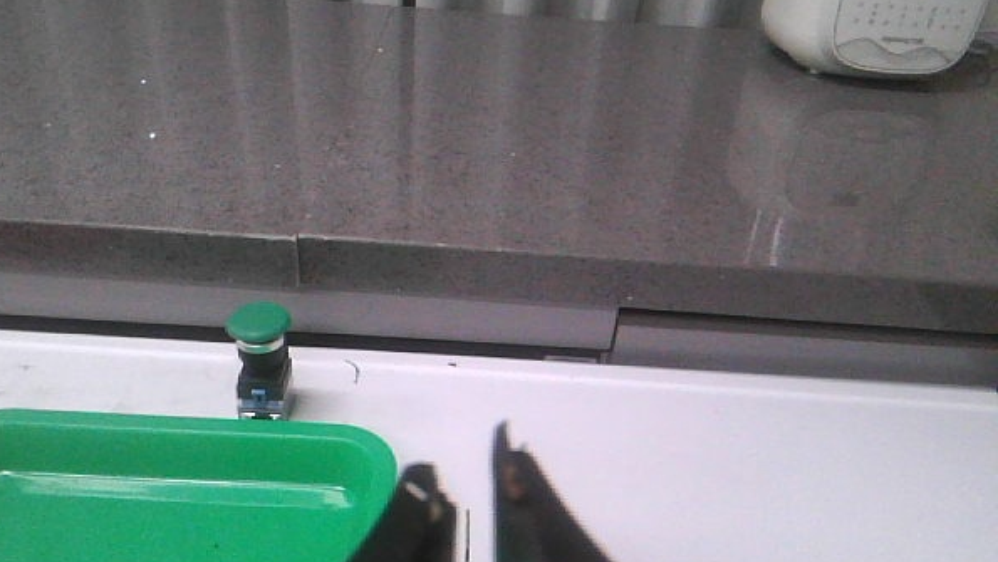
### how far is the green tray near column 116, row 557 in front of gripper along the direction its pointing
Approx. 26.2cm.

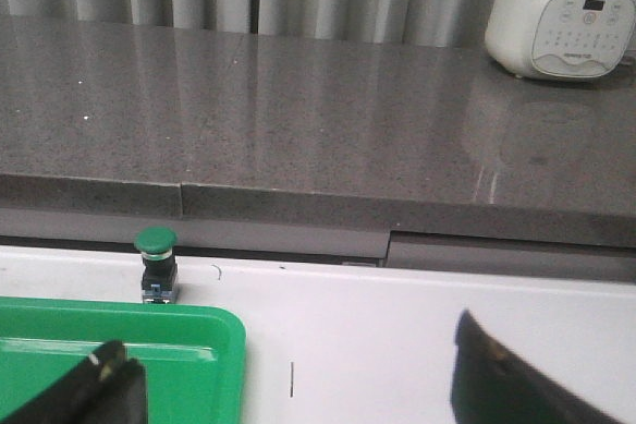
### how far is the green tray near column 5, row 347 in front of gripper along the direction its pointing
Approx. 30.9cm.

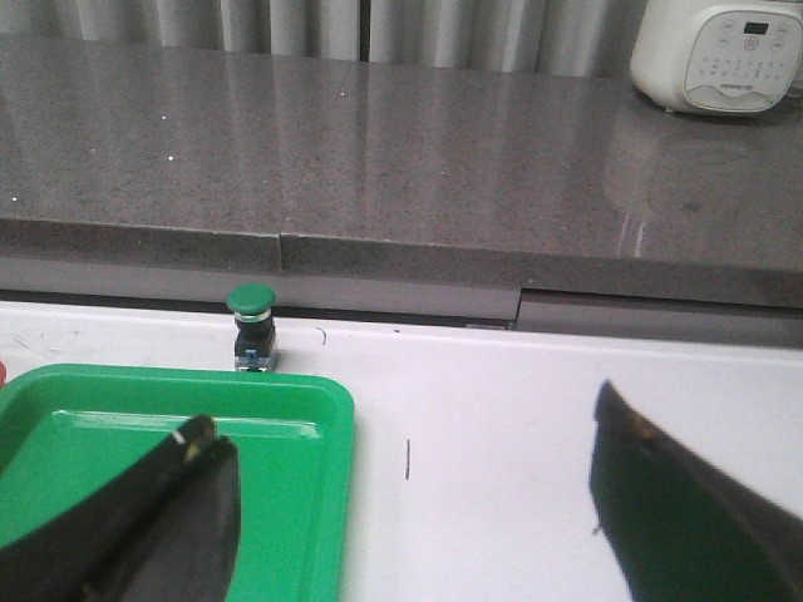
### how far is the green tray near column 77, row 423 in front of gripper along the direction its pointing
Approx. 31.0cm.

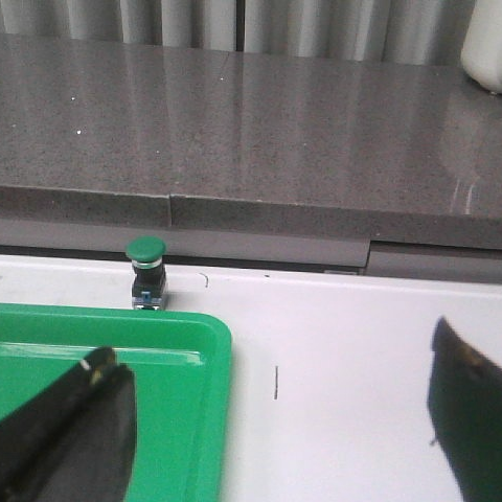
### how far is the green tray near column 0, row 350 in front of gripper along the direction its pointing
Approx. 31.2cm.

